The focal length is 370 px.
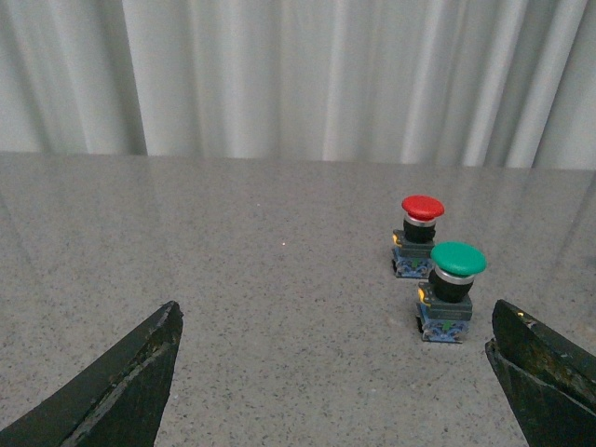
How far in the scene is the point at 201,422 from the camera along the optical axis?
9.15 inches

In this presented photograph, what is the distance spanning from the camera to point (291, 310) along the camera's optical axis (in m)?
0.33

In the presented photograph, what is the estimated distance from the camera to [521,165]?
661 mm

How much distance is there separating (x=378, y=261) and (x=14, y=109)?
69.2 centimetres

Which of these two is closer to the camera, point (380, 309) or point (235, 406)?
point (235, 406)

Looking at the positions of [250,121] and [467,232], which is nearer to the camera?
[467,232]

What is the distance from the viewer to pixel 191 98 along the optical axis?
64.9 cm

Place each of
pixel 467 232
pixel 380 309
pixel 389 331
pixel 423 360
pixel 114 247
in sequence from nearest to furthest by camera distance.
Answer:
pixel 423 360 < pixel 389 331 < pixel 380 309 < pixel 114 247 < pixel 467 232

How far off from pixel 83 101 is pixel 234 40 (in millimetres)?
280

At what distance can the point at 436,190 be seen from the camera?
569 millimetres

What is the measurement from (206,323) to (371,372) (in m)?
0.14

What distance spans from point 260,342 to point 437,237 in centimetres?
25.8

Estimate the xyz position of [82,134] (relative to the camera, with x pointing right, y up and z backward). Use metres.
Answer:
(-0.393, 0.173, -0.673)

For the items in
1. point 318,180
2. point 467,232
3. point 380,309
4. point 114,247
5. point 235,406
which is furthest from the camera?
point 318,180

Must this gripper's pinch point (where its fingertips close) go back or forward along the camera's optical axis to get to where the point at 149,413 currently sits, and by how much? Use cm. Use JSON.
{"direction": "back", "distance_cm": 2.1}

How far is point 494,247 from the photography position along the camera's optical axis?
42.3 centimetres

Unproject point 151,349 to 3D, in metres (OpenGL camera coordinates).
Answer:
(-0.032, -0.026, -0.080)

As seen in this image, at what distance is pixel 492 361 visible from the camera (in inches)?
3.81

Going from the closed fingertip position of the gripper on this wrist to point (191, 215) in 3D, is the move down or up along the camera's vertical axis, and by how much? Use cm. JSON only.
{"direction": "up", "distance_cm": 3.9}

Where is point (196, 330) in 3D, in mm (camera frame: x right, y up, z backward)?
(-83, -82, -302)

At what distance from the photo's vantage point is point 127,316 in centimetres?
31.5

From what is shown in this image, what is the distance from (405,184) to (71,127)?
60.5 centimetres

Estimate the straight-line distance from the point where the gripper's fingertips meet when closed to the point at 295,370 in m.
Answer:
0.19

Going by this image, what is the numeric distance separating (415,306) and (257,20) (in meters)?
0.49

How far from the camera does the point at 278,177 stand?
0.60m

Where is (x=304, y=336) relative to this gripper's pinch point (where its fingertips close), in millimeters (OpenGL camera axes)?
(-3, -65, -196)
